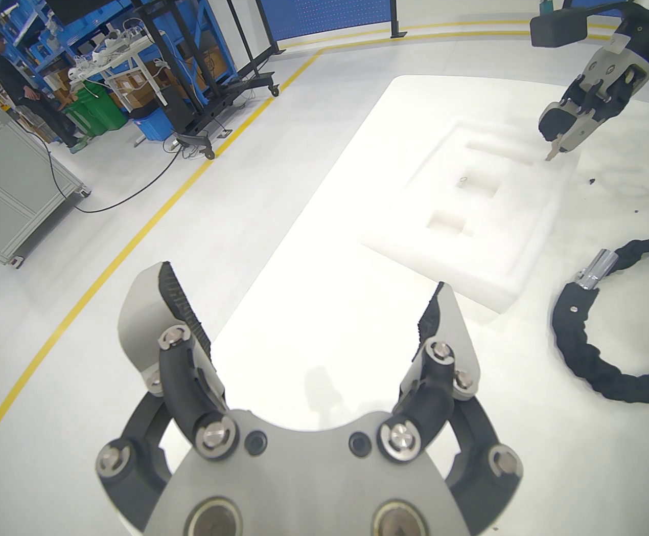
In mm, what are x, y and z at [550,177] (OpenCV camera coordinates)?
(313, -125, 335)

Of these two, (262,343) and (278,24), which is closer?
(262,343)

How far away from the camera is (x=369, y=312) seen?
311 millimetres

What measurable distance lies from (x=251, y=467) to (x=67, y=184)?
3030 mm

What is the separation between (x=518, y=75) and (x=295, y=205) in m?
1.769

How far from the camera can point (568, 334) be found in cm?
24.7

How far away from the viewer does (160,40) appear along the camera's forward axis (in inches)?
61.82

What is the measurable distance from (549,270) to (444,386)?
1.104 ft

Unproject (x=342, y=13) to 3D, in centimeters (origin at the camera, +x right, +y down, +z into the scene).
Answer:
(19.8, -272.9, 249.2)

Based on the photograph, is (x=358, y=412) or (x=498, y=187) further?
(x=498, y=187)

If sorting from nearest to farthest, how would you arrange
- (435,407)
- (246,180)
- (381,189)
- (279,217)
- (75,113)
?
(435,407) < (381,189) < (279,217) < (246,180) < (75,113)

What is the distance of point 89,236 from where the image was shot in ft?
5.376

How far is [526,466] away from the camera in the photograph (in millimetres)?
208

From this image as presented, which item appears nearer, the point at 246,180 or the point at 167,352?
the point at 167,352

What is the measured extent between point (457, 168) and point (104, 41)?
2.841 m

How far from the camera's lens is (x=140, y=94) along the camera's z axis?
2.166 meters

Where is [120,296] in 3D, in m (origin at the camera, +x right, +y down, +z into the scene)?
(-1.103, 0.155, 1.219)

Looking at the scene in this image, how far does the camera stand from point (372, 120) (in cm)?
54.3

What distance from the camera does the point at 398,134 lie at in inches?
19.71

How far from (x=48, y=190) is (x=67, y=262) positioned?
0.857m

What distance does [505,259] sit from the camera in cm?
28.0

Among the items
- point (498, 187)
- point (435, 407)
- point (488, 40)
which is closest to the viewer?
point (435, 407)

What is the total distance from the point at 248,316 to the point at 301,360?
0.327 ft
